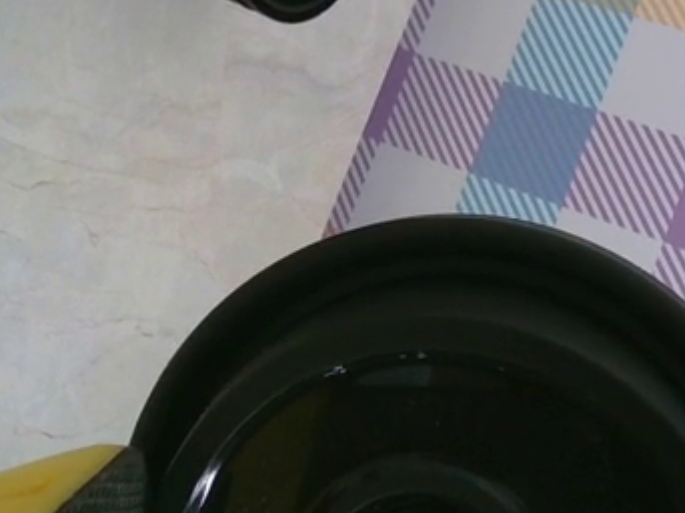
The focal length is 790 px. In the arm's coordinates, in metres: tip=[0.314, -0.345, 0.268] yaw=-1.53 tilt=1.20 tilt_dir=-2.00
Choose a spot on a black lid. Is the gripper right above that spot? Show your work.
Black lid: at (451, 441)
Spot straight below the gripper: (443, 486)
Offset right in the image ~ 0.001 m
Offset up in the image ~ 0.011 m
Image right, in the arm's axes = (cos(yaw), sin(yaw)) = (cos(-1.53), sin(-1.53)) = (0.041, -0.999)
Image up, in the arm's axes = (-sin(yaw), cos(yaw)) = (0.999, 0.041)
Move = offset right * image right + offset up * image up = 0.001 * (0.041, -0.999) + 0.011 * (0.999, 0.041) = (0.011, -0.001) m
Goal = tip + move = (0.314, -0.345) + (0.011, -0.001) = (0.325, -0.346) m
Distance to move = sqrt(0.011**2 + (-0.001)**2) = 0.011 m
Lined up (within 0.02 m)? 0.011 < 0.02, so yes
